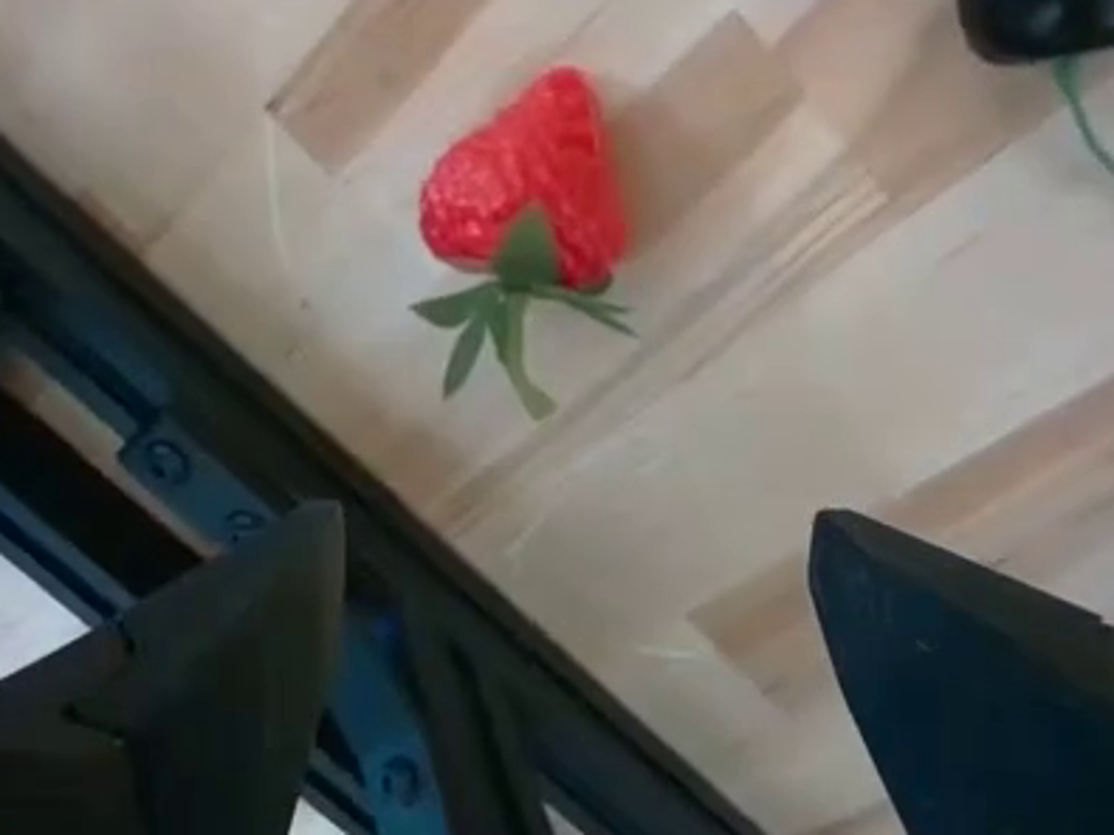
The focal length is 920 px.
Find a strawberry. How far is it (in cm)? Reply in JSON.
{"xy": [523, 215], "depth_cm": 13.6}
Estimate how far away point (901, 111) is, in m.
0.14
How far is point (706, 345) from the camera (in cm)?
16.9
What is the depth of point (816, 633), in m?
0.20
